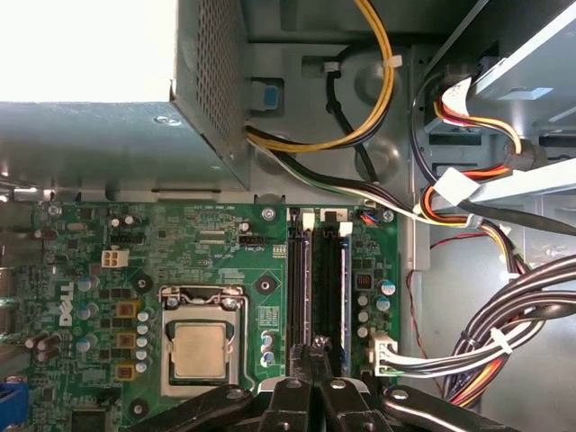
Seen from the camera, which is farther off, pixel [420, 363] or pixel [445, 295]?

pixel [445, 295]

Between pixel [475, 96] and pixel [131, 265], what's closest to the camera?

pixel [475, 96]

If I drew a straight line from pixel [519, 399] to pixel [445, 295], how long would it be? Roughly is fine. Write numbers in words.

nine centimetres

